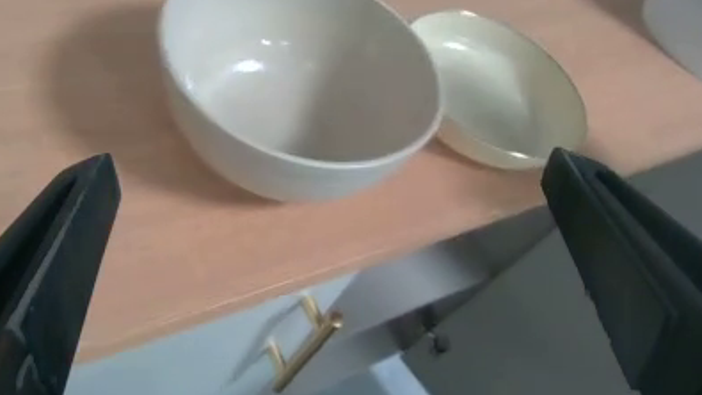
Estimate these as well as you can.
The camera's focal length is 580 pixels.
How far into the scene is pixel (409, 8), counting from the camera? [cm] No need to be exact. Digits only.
47

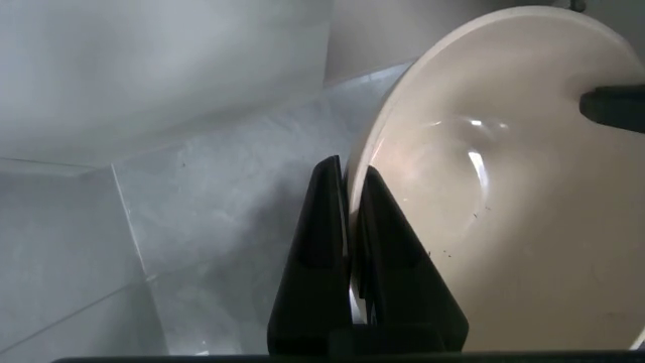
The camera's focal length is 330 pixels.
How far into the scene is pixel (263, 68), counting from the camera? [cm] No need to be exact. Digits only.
36

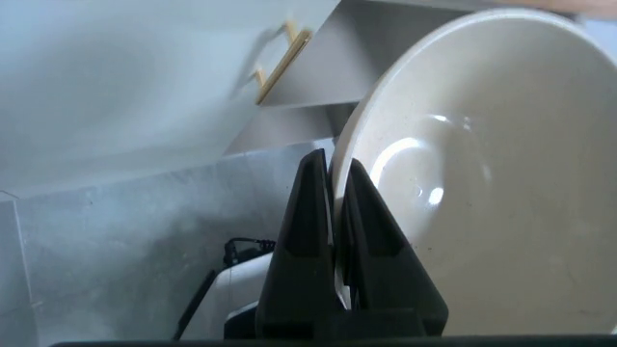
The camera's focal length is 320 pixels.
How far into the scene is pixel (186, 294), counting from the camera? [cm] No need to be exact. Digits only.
83

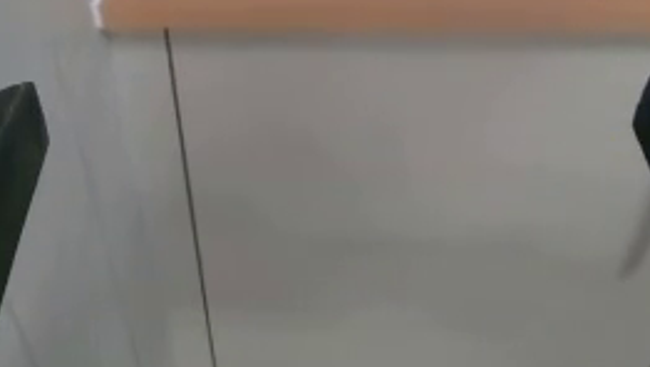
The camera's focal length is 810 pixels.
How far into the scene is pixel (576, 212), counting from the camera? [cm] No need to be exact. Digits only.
57

